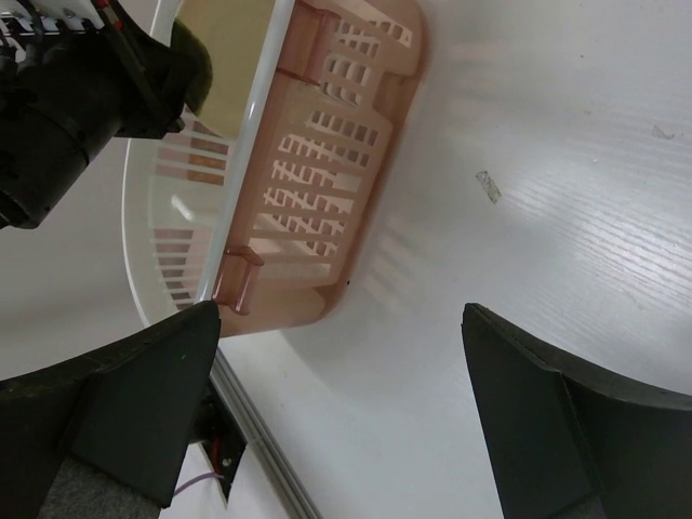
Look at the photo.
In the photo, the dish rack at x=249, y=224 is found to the left of the gripper.
